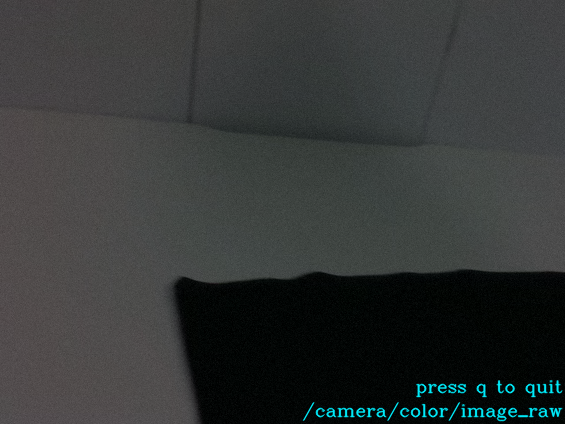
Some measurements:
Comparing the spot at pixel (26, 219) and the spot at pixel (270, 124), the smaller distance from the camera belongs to the spot at pixel (26, 219).
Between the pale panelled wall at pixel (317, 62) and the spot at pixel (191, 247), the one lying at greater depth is the pale panelled wall at pixel (317, 62).
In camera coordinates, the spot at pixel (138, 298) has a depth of 15.6 inches.
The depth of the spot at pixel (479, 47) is 32.4 inches.
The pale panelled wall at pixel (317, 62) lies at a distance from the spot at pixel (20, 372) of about 23.1 inches.
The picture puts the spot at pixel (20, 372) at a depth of 12.4 inches.
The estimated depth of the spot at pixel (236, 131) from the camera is 31.1 inches.
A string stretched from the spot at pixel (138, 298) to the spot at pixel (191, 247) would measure 3.4 inches.
